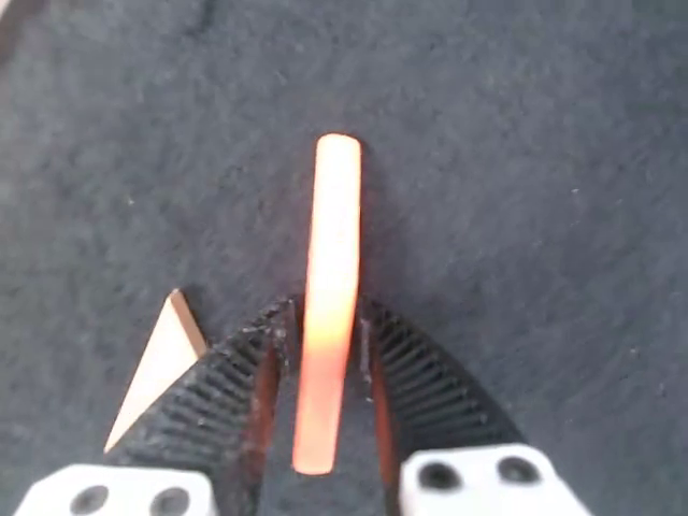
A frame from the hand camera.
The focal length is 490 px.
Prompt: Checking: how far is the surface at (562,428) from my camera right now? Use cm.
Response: approximately 14.4 cm

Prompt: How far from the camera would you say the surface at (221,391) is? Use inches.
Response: approximately 3.7 in

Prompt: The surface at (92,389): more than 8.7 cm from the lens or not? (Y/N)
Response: Y

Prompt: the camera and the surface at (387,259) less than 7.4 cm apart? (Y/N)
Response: N

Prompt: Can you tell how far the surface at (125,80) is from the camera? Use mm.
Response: approximately 102 mm

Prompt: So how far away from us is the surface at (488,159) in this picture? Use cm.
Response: approximately 11.4 cm

